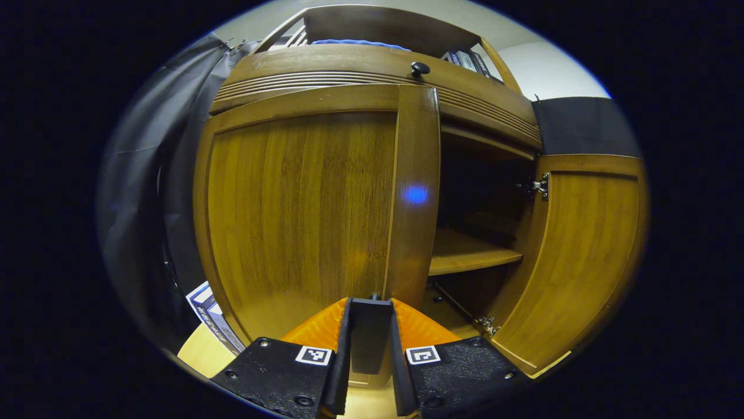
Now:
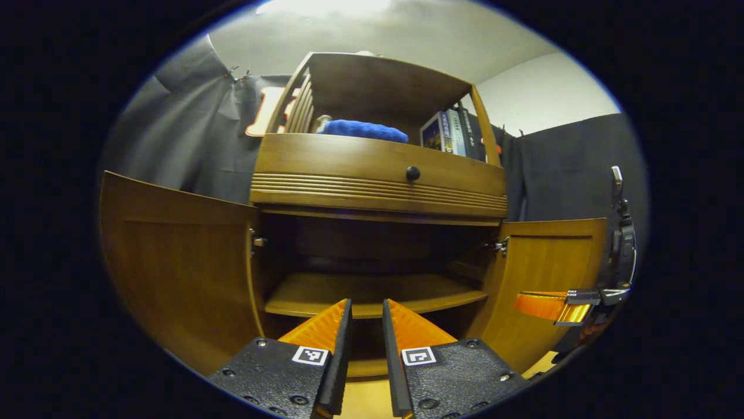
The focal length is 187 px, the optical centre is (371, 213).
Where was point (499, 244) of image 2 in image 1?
[537, 183]
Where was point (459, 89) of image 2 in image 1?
[468, 39]
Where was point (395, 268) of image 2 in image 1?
hidden
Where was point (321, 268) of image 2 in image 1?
hidden
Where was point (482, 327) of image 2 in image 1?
[514, 299]
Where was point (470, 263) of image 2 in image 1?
[498, 213]
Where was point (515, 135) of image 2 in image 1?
[530, 98]
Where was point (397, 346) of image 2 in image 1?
on the gripper
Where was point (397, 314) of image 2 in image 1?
on the gripper
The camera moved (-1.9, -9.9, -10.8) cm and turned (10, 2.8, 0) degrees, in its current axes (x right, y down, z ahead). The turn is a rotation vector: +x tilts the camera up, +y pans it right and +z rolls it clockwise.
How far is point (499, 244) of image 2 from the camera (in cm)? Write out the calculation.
Same point in image 1: (537, 183)
Lens distortion: too large to triangulate
Estimated depth ~ 35.0 cm
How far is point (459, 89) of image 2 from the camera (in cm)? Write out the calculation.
Same point in image 1: (468, 39)
Lens distortion: too large to triangulate
Estimated depth ~ 46.7 cm
